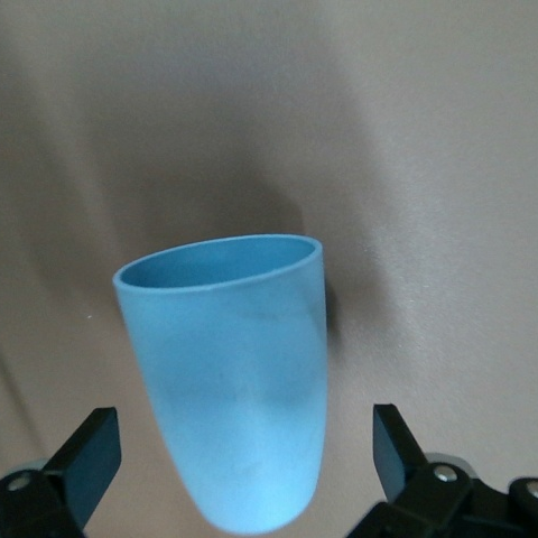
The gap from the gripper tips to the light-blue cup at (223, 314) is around 5.6 cm.
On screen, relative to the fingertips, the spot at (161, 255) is higher.
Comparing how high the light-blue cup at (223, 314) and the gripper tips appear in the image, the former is higher.
